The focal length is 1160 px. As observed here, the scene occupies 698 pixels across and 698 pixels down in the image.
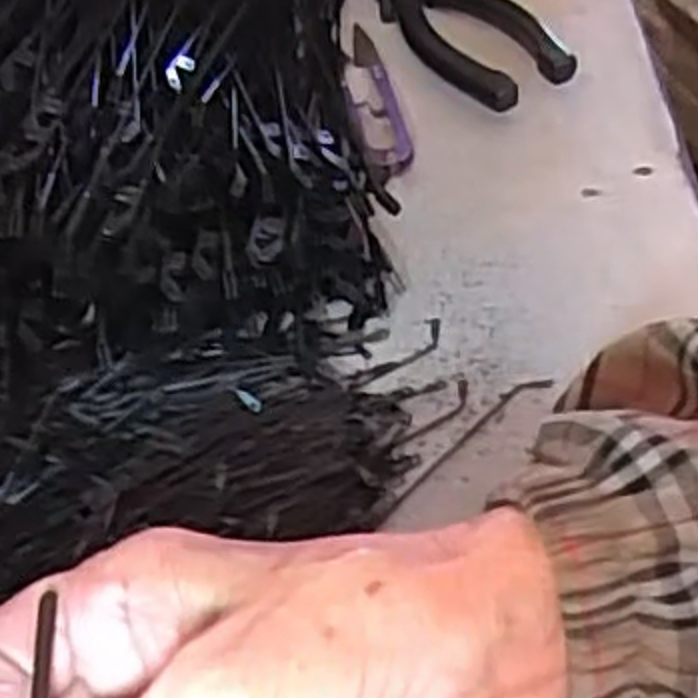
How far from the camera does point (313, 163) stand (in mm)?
419

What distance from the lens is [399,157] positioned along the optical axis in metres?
0.454

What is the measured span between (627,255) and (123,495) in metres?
0.193

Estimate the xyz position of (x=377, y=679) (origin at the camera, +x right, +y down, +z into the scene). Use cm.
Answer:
(0.6, 6.7, 24.5)

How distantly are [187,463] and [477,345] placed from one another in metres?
0.104

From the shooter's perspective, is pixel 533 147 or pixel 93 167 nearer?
pixel 93 167

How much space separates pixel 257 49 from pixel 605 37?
0.152 m

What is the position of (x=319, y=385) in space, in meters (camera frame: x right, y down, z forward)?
(-0.010, 0.011, 0.389)

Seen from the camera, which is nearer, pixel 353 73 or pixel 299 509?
pixel 299 509

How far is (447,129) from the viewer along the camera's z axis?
47.0cm

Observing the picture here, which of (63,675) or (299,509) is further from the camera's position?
(299,509)

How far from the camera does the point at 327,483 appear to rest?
36.6 centimetres

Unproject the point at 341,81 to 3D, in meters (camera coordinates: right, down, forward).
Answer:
(-0.003, -0.117, 0.499)

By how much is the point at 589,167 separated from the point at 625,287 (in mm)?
62

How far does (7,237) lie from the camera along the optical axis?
1.278ft

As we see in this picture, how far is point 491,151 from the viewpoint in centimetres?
45.8

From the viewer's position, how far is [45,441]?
375mm

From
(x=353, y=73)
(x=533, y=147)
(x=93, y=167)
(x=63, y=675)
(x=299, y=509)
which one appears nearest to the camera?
(x=63, y=675)

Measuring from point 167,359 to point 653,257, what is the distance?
0.175 meters

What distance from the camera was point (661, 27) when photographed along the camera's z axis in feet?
2.691

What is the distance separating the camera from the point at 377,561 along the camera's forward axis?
255mm

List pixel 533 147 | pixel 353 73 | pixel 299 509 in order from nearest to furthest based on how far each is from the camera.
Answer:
1. pixel 299 509
2. pixel 533 147
3. pixel 353 73

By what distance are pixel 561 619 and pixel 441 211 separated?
0.702 ft
